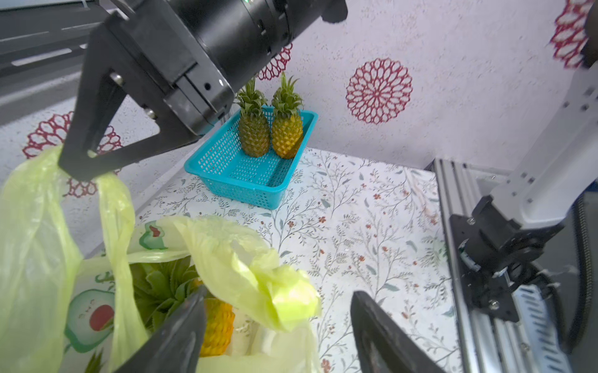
The camera sees the spot at pixel (494, 173) at a depth of 0.58 m.
Looking through the camera, the spot at pixel (455, 204) is about 0.51 m away.
In this image, the depth of the spot at pixel (202, 195) is roughly 0.57 m.
The Euclidean distance from the spot at pixel (223, 47) to the spot at pixel (375, 126) measures 0.63 m.
The spot at pixel (375, 126) sits 0.65 m from the camera.
Comparing the spot at pixel (204, 13) with the spot at pixel (502, 93), the object at greater depth is the spot at pixel (502, 93).
